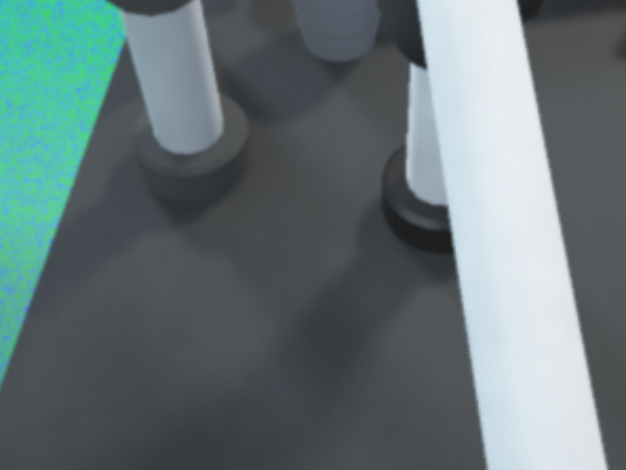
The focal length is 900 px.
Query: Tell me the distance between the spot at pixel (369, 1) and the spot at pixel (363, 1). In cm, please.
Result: 0.7 centimeters
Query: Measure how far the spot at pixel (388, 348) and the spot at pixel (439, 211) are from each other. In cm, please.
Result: About 9.2 centimeters apart.
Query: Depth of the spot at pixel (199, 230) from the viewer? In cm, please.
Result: Approximately 62.3 centimeters.
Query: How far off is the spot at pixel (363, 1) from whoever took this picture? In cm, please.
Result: Its depth is about 65.1 centimeters.
